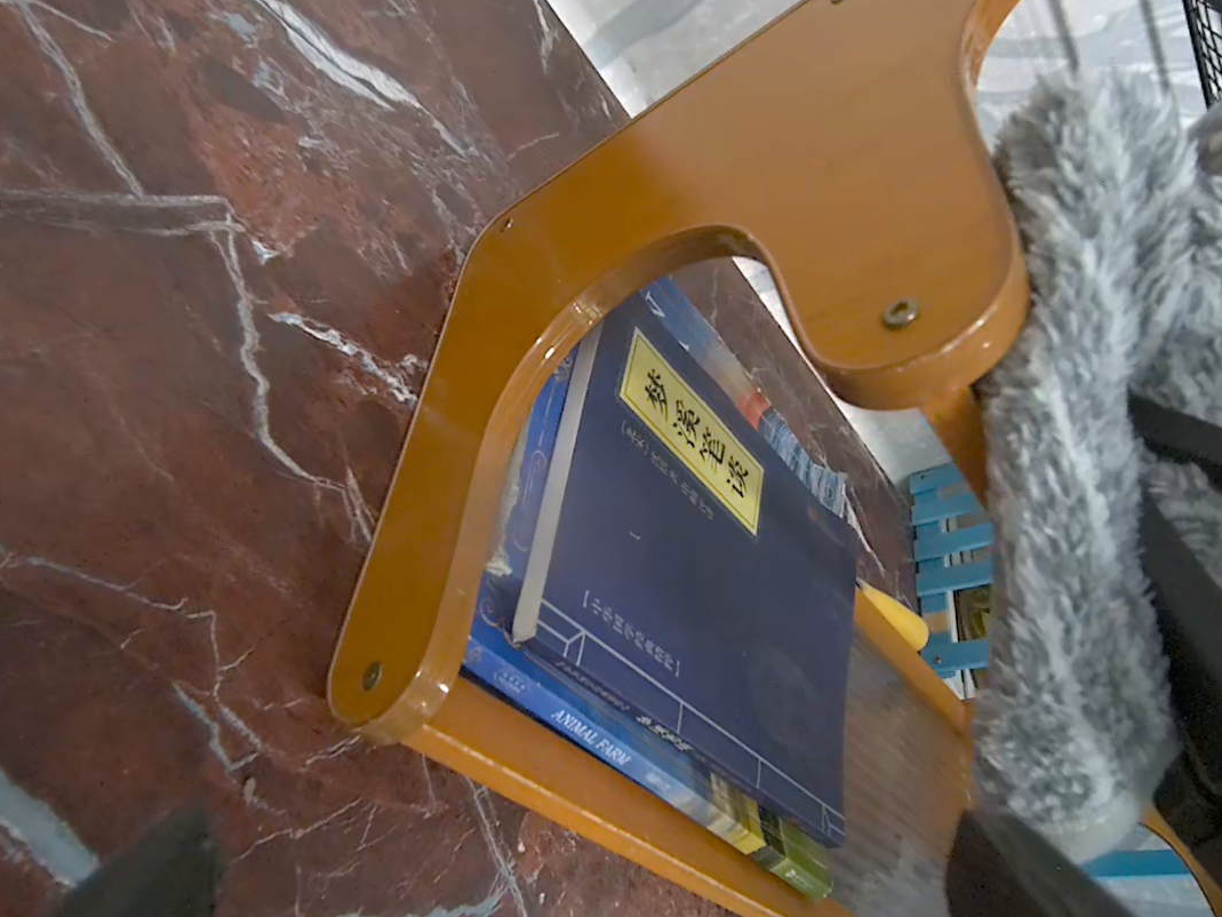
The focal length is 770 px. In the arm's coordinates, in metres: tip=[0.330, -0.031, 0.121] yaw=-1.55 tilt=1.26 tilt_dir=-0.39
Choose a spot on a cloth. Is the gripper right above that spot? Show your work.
Cloth: at (1153, 307)
Spot straight below the gripper: (153, 902)
Offset right in the image ≈ 0.078 m
Offset up in the image ≈ 0.090 m
Image right, in the arm's axes = (cos(yaw), sin(yaw)) = (cos(-1.55), sin(-1.55)) = (0.021, -1.000)
Image up, in the arm's axes = (-sin(yaw), cos(yaw)) = (1.000, 0.021)
Move = offset right · image right + offset up · image up = 0.078 · (0.021, -1.000) + 0.090 · (1.000, 0.021) = (0.092, -0.076) m
Goal = tip + move = (0.330, -0.031) + (0.092, -0.076) = (0.422, -0.107) m
Distance to move = √(0.092² + (-0.076)²) = 0.119 m
Lined up (within 0.02 m)? 0.119 ≥ 0.02, so no
